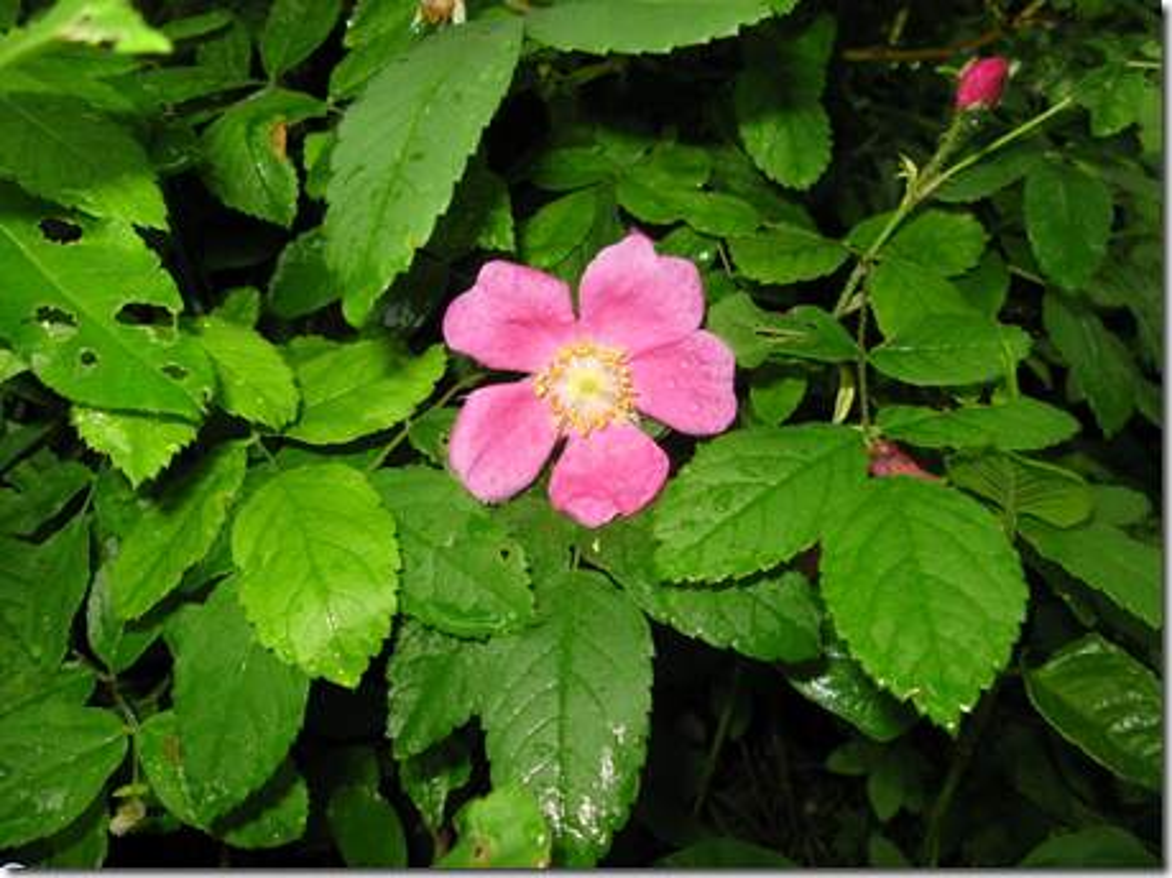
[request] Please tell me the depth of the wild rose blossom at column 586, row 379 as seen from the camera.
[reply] 17.2 centimeters.
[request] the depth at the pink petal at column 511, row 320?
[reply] 16.2 centimeters.
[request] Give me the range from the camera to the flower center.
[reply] 17.2 centimeters.
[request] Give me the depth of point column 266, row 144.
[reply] 17.4 centimeters.
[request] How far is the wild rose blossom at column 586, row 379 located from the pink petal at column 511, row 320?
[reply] 1.8 centimeters.
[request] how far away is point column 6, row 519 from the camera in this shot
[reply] 18.2 centimeters.
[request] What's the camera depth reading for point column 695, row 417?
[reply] 16.1 centimeters.
